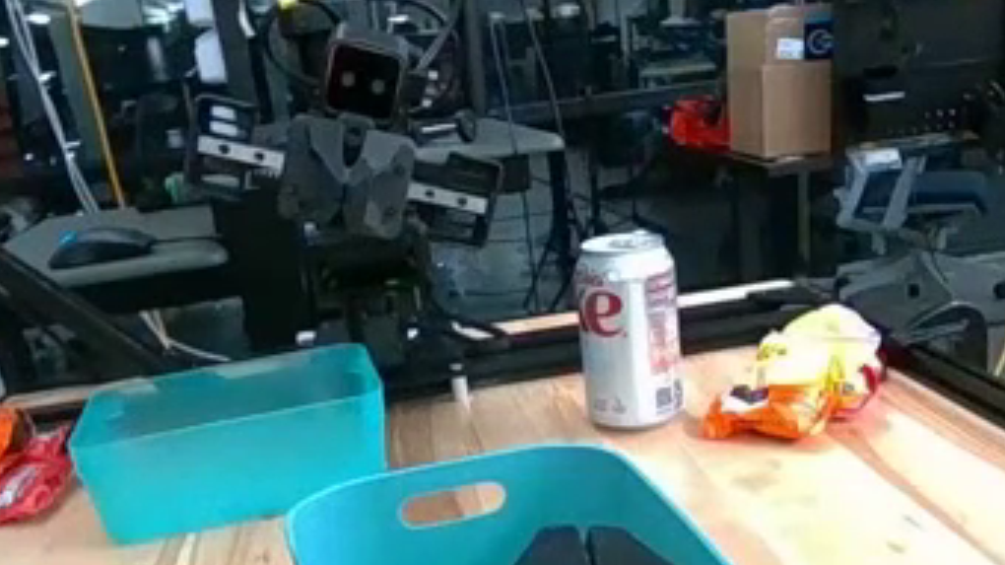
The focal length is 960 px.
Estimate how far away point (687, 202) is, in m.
3.751
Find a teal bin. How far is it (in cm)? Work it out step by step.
Pixel: (211, 445)
Endpoints: (79, 472), (381, 414)
Span in the image = √((381 − 79)² + (472 − 414)²) = 308 px
Actual span ≈ 17.6 cm
Depth = focal length × actual span / span in the image = 960 × 17.6 / 308 = 54.9 cm
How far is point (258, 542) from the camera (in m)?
0.552
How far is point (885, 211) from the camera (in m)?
2.458
